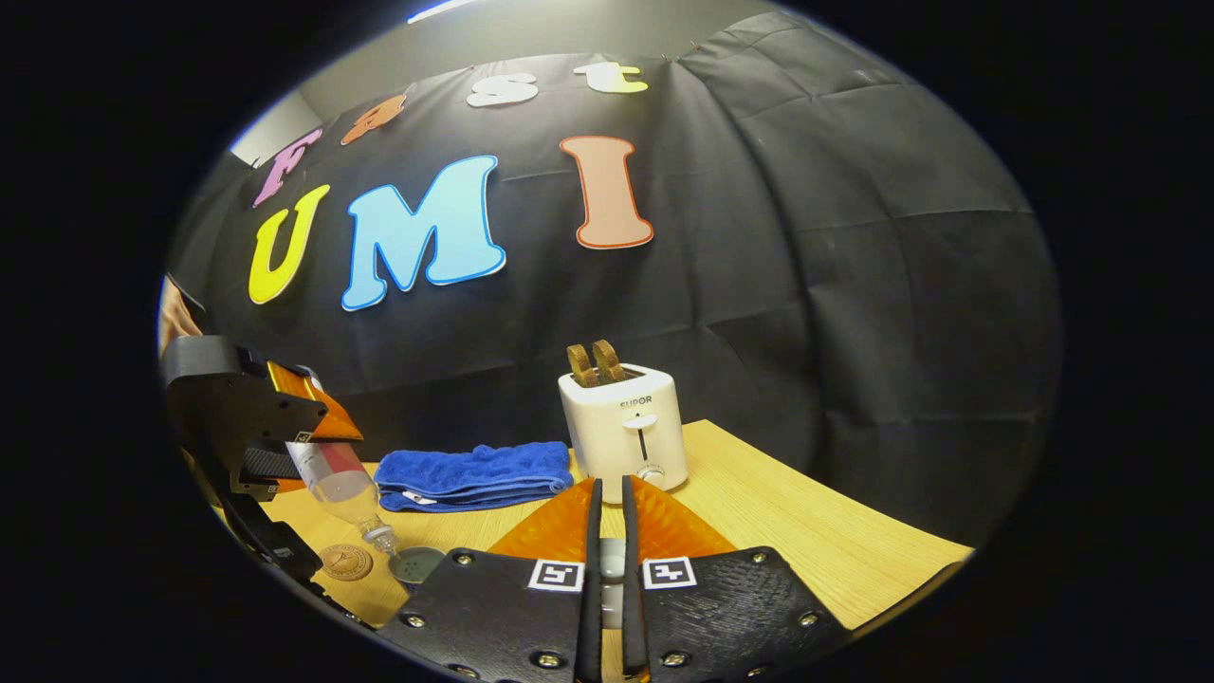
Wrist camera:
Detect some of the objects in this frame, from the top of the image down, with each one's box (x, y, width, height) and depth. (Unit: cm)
colorful letter cutout: [560, 136, 93, 113], 52.6 cm
colorful letter cutout: [341, 156, 165, 155], 44.7 cm
white toaster: [558, 363, 130, 141], 29.2 cm
blue towel: [374, 442, 199, 70], 36.1 cm

